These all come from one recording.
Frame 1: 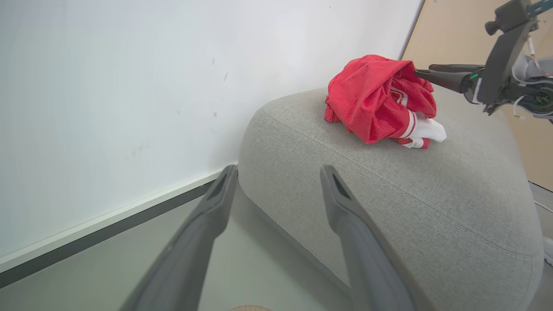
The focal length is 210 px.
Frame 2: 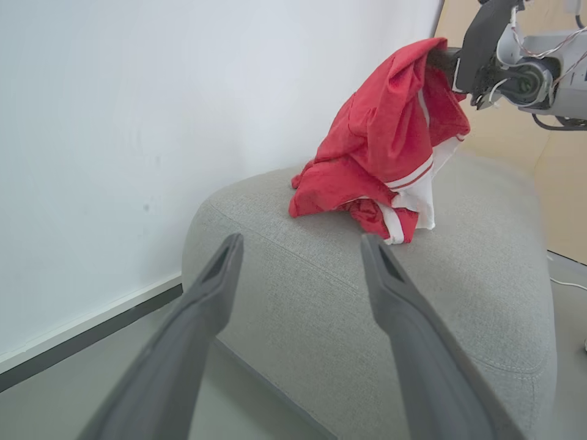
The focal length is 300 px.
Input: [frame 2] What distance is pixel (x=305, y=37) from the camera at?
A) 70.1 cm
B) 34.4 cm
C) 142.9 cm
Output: A)
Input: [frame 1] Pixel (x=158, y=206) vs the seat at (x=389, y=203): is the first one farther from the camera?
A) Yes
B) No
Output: A)
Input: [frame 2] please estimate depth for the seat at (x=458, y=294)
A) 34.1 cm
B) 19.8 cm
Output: A)
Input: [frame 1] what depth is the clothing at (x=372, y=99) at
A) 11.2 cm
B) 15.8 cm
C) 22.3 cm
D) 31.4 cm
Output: D)
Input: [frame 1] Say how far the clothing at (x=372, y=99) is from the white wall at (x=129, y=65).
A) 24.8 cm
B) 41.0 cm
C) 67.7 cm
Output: B)
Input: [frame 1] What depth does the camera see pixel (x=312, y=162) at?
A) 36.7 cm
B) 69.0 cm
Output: A)
